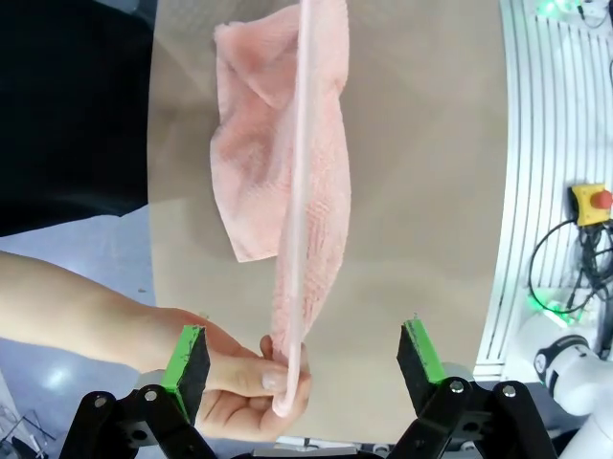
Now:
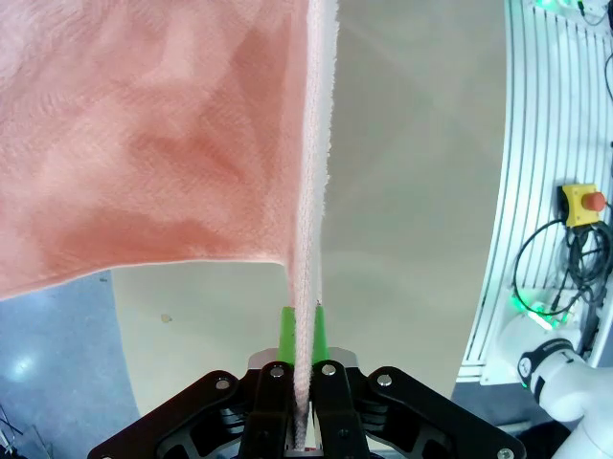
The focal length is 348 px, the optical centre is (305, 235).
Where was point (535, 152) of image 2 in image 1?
[544, 155]
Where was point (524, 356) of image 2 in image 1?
[539, 352]
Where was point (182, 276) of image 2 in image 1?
[218, 277]
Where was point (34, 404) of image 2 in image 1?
[69, 411]
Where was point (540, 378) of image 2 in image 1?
[554, 372]
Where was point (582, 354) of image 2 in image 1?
[601, 353]
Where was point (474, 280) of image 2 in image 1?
[485, 277]
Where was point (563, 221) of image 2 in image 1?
[575, 221]
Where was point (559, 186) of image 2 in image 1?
[569, 187]
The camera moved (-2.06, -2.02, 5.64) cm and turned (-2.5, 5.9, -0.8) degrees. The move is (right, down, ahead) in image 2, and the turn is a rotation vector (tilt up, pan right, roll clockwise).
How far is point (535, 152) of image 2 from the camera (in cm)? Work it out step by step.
Match in image 1: (544, 155)
Lens distortion: too large to triangulate
Estimated depth: about 56.0 cm
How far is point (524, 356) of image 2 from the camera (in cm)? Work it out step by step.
Match in image 1: (539, 352)
Lens distortion: too large to triangulate
Estimated depth: about 55.1 cm
